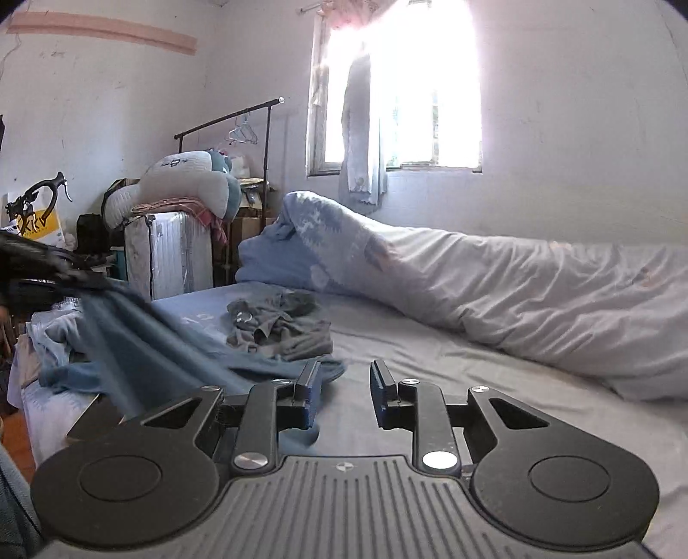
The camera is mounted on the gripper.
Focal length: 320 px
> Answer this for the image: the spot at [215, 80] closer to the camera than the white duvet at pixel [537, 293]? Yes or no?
no
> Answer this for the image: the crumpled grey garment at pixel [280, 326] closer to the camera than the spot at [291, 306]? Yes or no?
yes
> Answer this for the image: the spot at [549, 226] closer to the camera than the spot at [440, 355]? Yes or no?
no
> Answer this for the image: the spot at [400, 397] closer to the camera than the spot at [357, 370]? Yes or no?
yes
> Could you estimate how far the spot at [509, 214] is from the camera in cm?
The depth is 118.1 cm.
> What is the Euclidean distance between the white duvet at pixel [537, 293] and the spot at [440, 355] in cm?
Around 33.0 cm.
